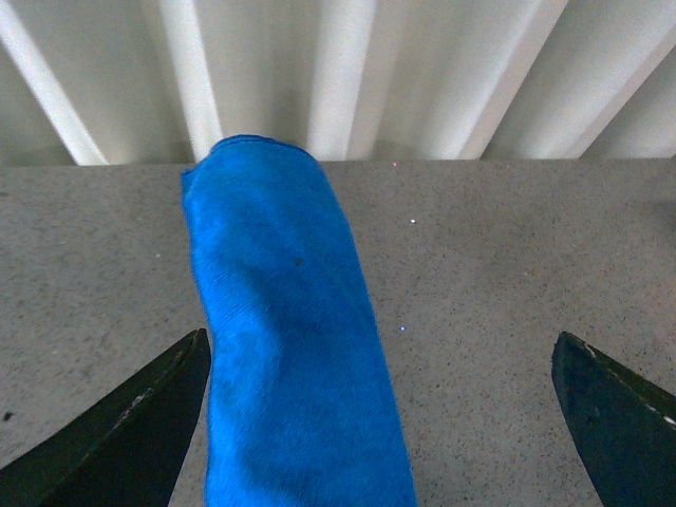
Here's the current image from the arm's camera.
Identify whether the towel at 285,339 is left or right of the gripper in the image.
left
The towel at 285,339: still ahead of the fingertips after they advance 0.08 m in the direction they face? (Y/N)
Y
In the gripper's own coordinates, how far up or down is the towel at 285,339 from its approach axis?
0.097 m down
